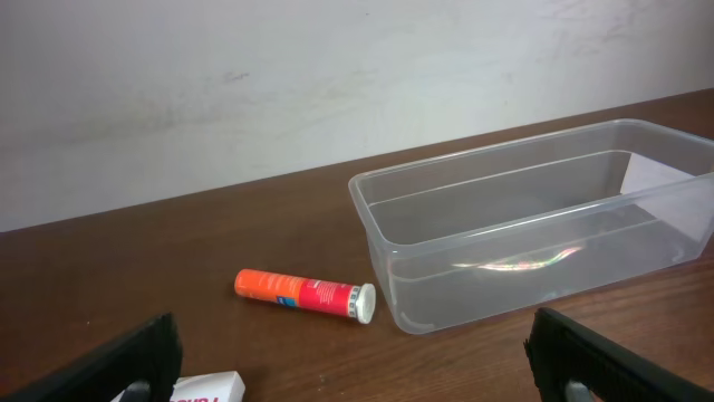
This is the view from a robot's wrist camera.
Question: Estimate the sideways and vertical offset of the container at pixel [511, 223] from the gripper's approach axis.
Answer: right 11.3 centimeters, down 5.9 centimeters

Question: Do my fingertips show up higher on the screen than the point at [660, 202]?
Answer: no

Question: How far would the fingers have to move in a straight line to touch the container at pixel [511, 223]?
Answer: 20.6 centimeters

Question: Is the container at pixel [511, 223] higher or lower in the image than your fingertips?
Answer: higher

